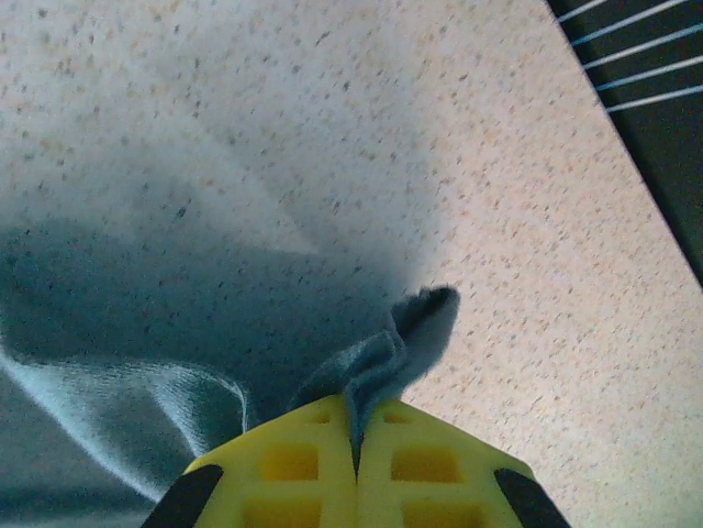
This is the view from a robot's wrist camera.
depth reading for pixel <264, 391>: 22.6 centimetres.
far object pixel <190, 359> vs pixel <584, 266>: Pixel <584, 266>.
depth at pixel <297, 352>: 23.0 centimetres.
